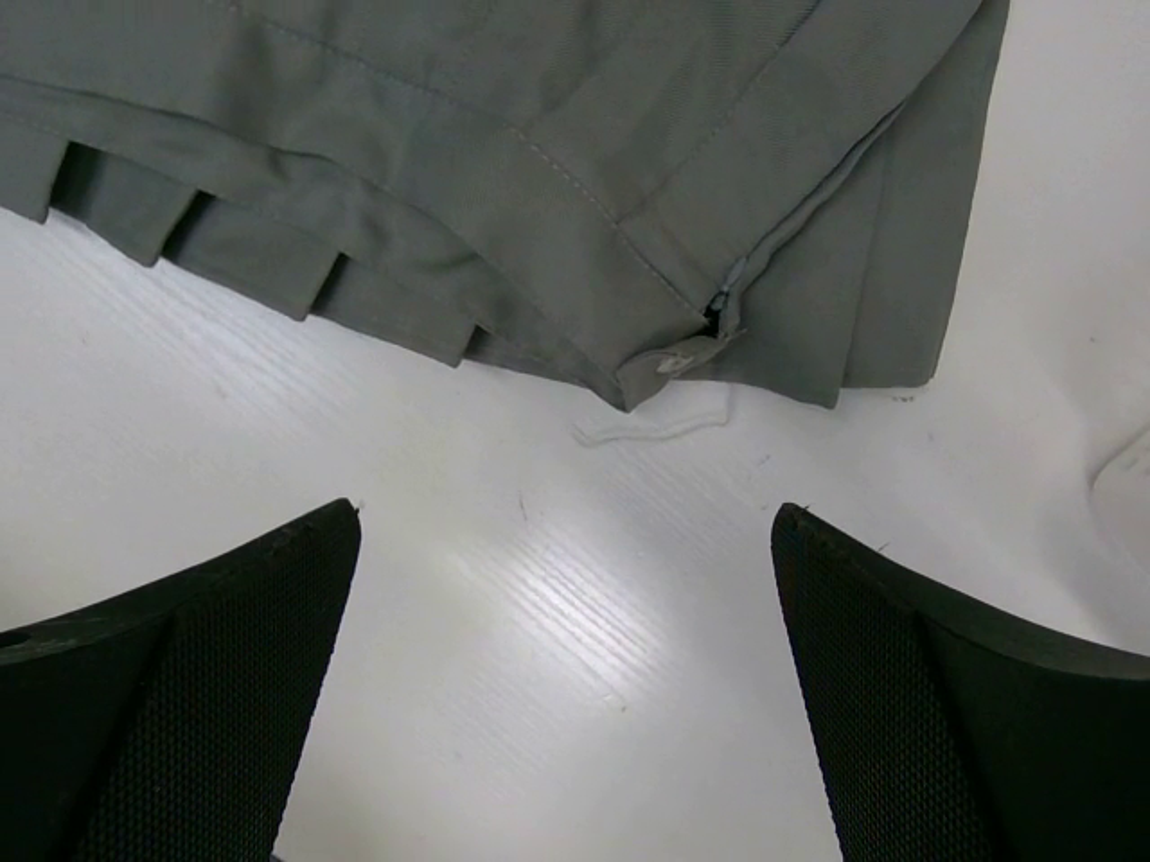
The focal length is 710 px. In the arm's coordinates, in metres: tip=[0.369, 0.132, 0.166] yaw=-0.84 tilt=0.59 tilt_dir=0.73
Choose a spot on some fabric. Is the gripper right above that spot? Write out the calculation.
Fabric: at (617, 198)
Spot straight below the gripper: (578, 382)
Gap right in the image: about 0.015 m
Gap up in the image: about 0.069 m
Image right, in the arm's axes = (cos(yaw), sin(yaw)) = (cos(-0.84), sin(-0.84)) = (0.667, -0.745)
Image up, in the arm's axes = (-sin(yaw), cos(yaw)) = (0.745, 0.667)
Move = gap right * image right + gap up * image up = 0.015 * (0.667, -0.745) + 0.069 * (0.745, 0.667) = (0.061, 0.035) m
Target = tip + move = (0.369, 0.132) + (0.061, 0.035) = (0.430, 0.167) m
Distance to move = sqrt(0.061^2 + 0.035^2) = 0.070 m
Lined up (within 0.02 m)? 0.070 >= 0.02, so no
